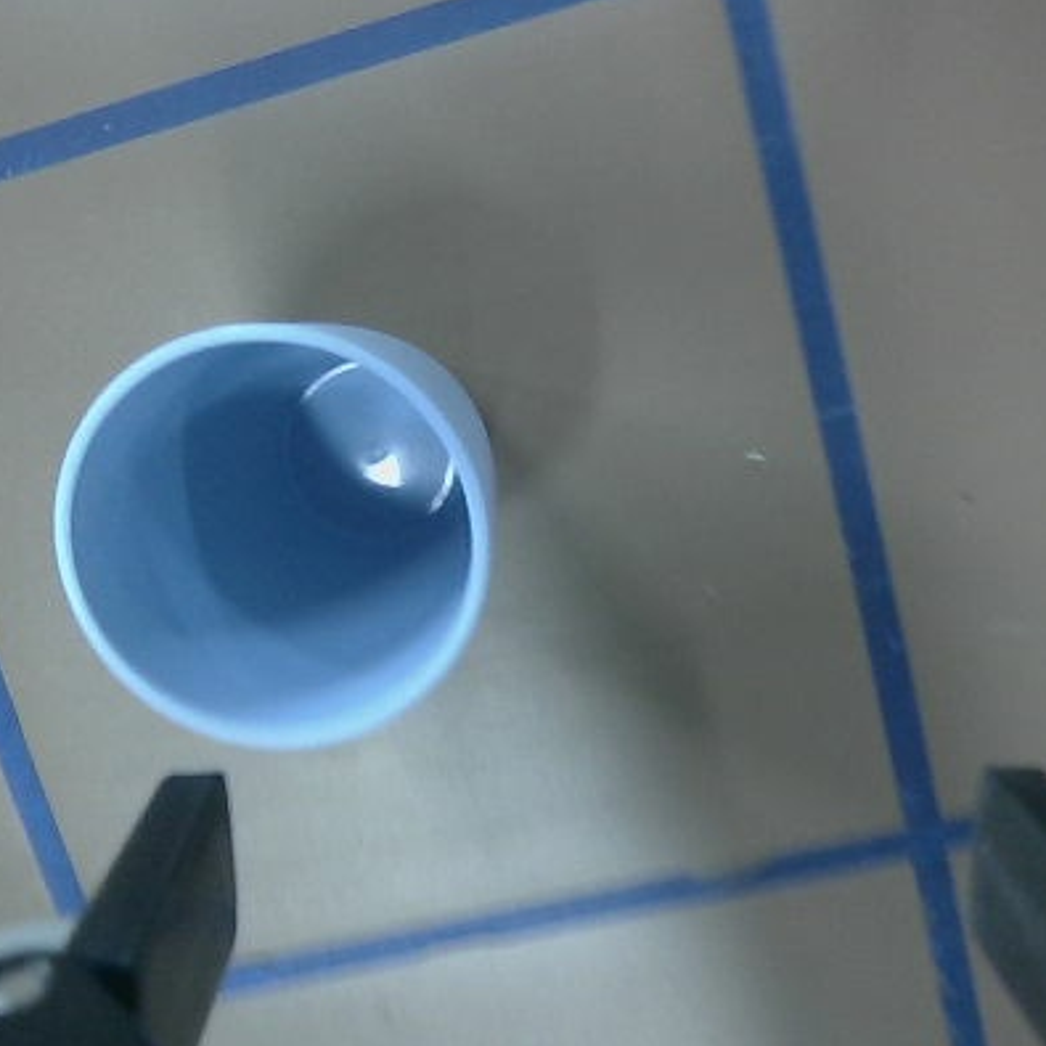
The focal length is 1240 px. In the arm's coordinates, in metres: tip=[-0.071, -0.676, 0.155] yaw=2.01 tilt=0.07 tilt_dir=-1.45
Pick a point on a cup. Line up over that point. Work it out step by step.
Cup: pixel (274, 499)
Where the gripper would land: (612, 528)
Gap right in the picture ~ -0.085 m
Gap up in the picture ~ 0.011 m
Picture right, in the arm's axes = (cos(yaw), sin(yaw)) = (cos(2.01), sin(2.01)) = (-0.425, 0.905)
Picture up, in the arm's axes = (-sin(yaw), cos(yaw)) = (-0.905, -0.425)
Move = gap right * picture right + gap up * picture up = -0.085 * (-0.425, 0.905) + 0.011 * (-0.905, -0.425) = (0.026, -0.082) m
Goal = tip + move = (-0.071, -0.676) + (0.026, -0.082) = (-0.045, -0.758) m
Distance to move = sqrt(0.026**2 + (-0.082)**2) = 0.086 m
Lined up to begin with (within 0.02 m)? 0.086 >= 0.02, so no
